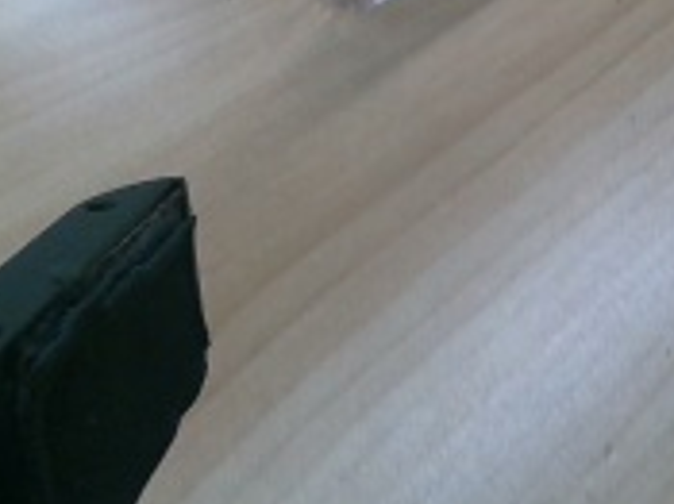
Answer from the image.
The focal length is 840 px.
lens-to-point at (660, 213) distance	181 mm.
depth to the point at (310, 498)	160 mm.
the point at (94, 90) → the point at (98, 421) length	165 mm.
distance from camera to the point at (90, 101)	225 mm.
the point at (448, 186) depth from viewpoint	193 mm.
